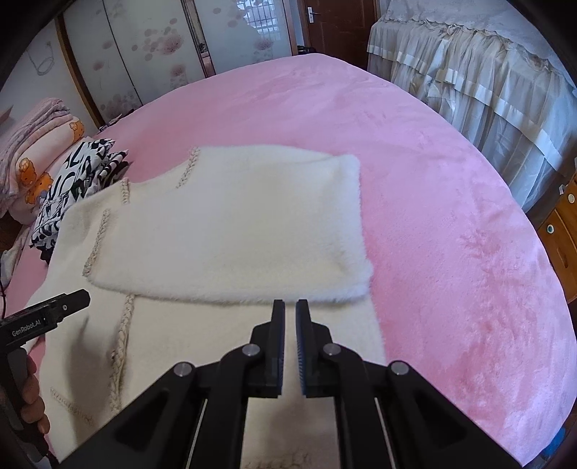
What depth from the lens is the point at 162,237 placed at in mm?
252

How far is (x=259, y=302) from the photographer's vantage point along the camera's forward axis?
18.6 centimetres

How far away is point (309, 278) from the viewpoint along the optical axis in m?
0.188

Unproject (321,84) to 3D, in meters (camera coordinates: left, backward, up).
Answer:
(-0.090, -0.488, 0.456)

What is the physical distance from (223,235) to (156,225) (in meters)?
0.120

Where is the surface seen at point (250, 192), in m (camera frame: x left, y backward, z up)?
(0.048, -0.260, 0.068)

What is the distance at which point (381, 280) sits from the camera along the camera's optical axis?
0.183m

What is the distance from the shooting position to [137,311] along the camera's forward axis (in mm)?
200

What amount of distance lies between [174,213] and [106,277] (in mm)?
139

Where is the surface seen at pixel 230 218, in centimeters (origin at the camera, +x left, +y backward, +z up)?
(6.7, -24.5, 3.4)

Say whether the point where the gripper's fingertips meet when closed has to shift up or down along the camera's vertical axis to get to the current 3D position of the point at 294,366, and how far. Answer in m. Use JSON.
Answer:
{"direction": "down", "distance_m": 0.054}

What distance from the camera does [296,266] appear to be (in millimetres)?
196

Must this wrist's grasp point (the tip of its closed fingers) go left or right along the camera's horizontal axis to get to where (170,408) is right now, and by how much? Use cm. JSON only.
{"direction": "left", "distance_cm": 3.7}

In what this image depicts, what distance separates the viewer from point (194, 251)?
0.753 feet

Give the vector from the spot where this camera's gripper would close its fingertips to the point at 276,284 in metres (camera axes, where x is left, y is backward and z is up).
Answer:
(0.012, -0.062, 0.005)

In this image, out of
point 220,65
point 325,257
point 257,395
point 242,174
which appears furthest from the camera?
point 220,65

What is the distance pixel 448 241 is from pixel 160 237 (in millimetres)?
342

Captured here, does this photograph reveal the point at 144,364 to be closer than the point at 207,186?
Yes

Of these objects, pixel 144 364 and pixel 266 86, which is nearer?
pixel 144 364

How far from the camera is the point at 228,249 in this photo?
0.728 feet

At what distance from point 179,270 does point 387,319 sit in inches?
8.32

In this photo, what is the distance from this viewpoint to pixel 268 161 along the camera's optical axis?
28.7 centimetres

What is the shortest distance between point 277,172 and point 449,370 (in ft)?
0.938

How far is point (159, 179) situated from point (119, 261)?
16.4 centimetres

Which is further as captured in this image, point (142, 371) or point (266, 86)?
point (266, 86)

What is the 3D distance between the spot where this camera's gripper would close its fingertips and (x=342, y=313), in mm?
61

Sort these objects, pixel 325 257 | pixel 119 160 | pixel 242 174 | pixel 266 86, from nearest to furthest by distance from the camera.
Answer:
1. pixel 325 257
2. pixel 242 174
3. pixel 119 160
4. pixel 266 86
